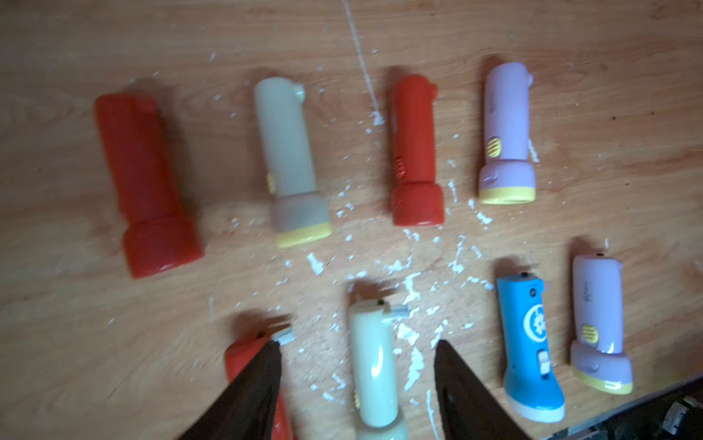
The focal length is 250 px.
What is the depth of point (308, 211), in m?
0.187
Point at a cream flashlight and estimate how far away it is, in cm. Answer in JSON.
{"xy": [370, 362], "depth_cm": 20.4}
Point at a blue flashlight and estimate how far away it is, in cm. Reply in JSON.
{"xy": [529, 342], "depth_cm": 22.9}
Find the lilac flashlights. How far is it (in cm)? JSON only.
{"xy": [508, 134], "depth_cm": 22.7}
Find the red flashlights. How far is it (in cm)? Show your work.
Location: (414, 152)
Edge pixels: (410, 74), (418, 226)
Span in pixels = sqrt((418 - 410)**2 + (226 - 74)**2) = 152 px
Actual span ~ 12.1 cm
Distance = focal length * actual span / span in pixels = 250 * 12.1 / 152 = 19.9 cm
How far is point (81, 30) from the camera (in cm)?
19.2
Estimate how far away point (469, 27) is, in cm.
25.5
